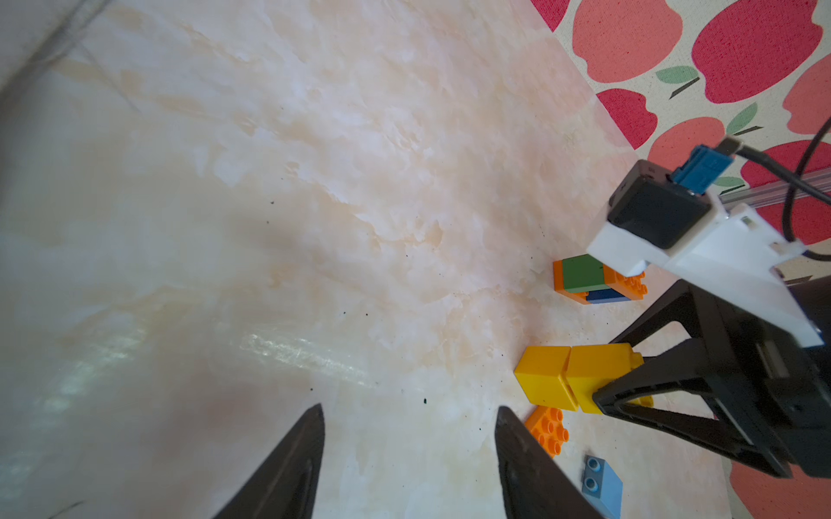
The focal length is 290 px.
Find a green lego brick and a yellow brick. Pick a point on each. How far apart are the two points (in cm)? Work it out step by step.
Green lego brick: pixel (581, 267), depth ≈ 29.1 cm
Yellow brick: pixel (541, 370), depth ≈ 22.2 cm
Offset in the image plane ≈ 10.1 cm
Depth offset = 29.1 - 22.2 = 6.9 cm
Total distance = √(offset in the image plane² + depth offset²) = √(10.1² + 6.9²) = 12.2 cm
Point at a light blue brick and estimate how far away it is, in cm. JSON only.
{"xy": [601, 482], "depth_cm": 25.6}
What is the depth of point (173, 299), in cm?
12.2
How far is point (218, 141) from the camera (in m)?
0.145
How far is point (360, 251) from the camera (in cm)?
17.9
